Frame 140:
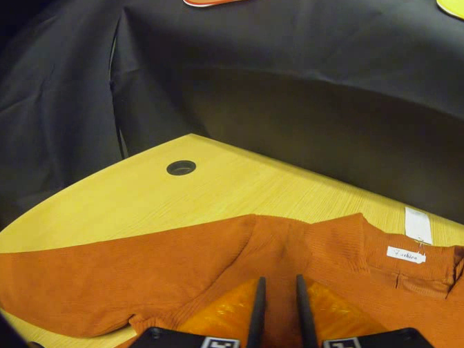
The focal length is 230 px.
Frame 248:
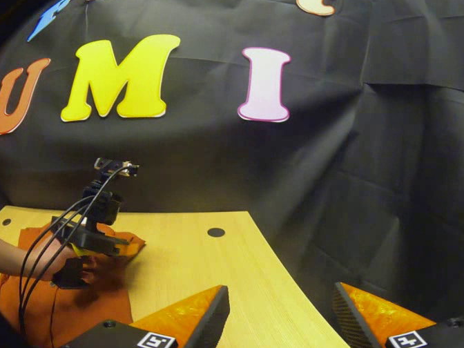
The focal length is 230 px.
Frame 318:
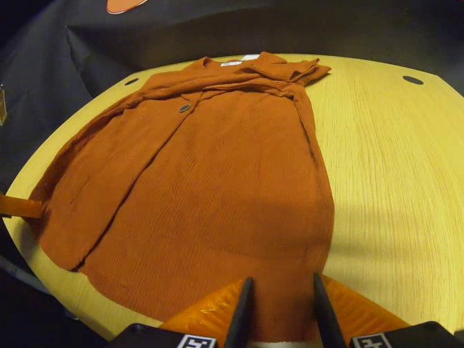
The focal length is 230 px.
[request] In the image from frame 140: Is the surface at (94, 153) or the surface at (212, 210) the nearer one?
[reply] Should be the surface at (212, 210).
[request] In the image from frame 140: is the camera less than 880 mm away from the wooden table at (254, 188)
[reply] Yes
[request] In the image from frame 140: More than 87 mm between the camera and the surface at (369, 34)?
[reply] Yes
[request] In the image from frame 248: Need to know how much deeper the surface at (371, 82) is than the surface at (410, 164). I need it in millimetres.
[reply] Close to 166 mm.
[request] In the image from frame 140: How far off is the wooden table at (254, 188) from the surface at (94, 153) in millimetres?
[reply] Close to 549 mm.
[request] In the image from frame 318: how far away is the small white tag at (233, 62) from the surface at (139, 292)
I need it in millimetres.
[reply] Around 653 mm, point to point.
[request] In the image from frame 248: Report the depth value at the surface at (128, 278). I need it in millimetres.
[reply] Roughly 451 mm.
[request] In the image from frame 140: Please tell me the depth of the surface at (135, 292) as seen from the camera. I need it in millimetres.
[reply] The surface at (135, 292) sits about 162 mm away.
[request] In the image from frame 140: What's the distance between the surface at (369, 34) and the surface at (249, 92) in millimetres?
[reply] I'd say 228 mm.
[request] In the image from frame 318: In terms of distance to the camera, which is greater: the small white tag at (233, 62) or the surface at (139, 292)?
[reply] The small white tag at (233, 62) sits farther back.
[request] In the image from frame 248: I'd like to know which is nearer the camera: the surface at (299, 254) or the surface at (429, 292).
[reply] The surface at (429, 292) sits closer.
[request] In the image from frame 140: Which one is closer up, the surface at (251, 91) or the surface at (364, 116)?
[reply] The nearer one is the surface at (364, 116).
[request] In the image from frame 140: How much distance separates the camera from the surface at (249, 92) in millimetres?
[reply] About 369 mm.
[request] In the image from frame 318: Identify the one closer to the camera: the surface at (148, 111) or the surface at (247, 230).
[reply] The surface at (247, 230) is closer.
